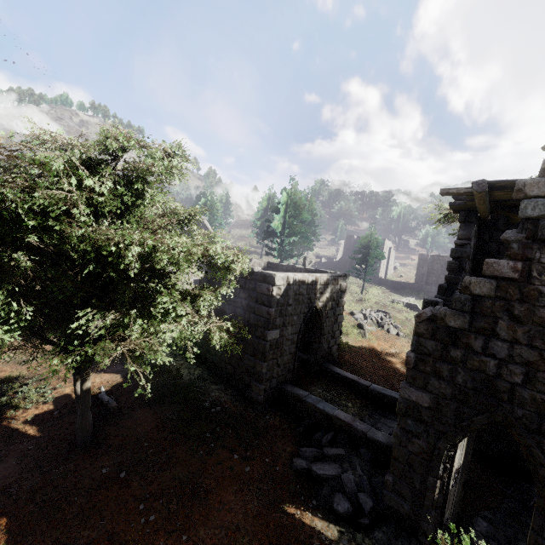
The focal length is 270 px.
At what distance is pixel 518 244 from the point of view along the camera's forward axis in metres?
5.54

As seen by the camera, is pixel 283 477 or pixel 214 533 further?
pixel 283 477

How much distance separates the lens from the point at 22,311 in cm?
514

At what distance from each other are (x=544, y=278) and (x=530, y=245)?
668mm

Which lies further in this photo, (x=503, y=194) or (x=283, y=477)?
(x=283, y=477)

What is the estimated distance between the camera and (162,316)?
231 inches

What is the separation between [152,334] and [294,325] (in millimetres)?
6899

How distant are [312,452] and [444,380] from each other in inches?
189

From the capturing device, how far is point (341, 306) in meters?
14.1

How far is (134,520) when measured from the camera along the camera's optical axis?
19.5 ft

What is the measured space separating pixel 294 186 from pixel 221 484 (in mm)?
24854

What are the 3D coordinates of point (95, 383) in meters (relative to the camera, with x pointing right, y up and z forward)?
(-6.85, -4.31, 10.56)

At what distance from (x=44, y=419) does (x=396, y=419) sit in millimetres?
12525

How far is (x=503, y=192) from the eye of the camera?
22.0 ft

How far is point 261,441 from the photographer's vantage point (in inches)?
348

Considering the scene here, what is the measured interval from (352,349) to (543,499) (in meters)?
11.5

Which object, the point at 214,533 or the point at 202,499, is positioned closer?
the point at 214,533

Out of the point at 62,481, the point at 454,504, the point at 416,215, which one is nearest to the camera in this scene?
the point at 62,481

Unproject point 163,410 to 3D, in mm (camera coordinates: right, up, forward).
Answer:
(-3724, -4680, 9273)

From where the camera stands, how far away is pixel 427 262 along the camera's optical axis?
1474 inches

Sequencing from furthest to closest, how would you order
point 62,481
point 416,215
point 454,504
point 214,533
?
point 416,215, point 454,504, point 62,481, point 214,533

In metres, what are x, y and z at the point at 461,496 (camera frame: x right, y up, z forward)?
(5.08, -6.02, 7.34)

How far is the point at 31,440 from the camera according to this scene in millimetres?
7934
